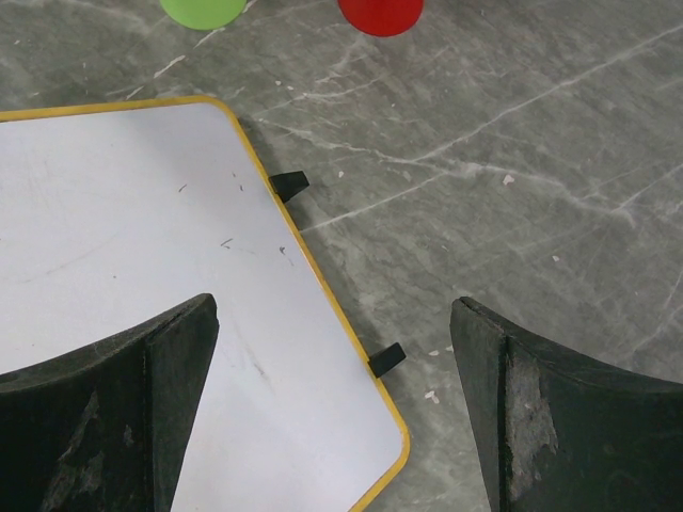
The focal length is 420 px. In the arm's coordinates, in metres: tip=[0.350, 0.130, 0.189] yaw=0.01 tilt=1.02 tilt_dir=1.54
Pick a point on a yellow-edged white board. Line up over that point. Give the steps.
Yellow-edged white board: pixel (129, 236)
Spot straight below the gripper: (330, 305)
Error right in the picture: about -0.118 m
Error up in the picture: about 0.038 m
Picture right, in the arm's axes = (cos(yaw), sin(yaw)) = (cos(0.01), sin(0.01)) = (1.000, 0.010)
Picture up, in the arm's axes = (-sin(yaw), cos(yaw)) = (-0.010, 1.000)
Move = error right * picture right + error up * picture up = -0.118 * (1.000, 0.010) + 0.038 * (-0.010, 1.000) = (-0.118, 0.037) m
Target = tip + move = (0.350, 0.130) + (-0.118, 0.037) = (0.232, 0.167) m
Distance to move = sqrt((-0.118)^2 + 0.037^2) = 0.124 m
Lined up already (within 0.02 m)? 0.124 >= 0.02, so no
